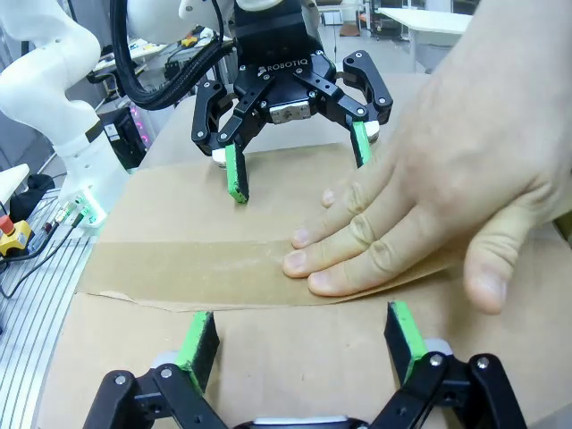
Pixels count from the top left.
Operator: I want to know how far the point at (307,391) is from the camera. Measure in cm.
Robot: Around 13.3 centimetres.
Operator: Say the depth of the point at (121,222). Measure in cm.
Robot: Around 23.3 centimetres.
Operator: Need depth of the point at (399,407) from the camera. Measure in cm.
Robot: Around 7.2 centimetres.
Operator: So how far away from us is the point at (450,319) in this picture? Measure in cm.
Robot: Around 14.8 centimetres.
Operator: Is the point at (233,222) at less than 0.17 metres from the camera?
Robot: No.
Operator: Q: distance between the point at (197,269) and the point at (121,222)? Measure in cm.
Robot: Around 9.1 centimetres.
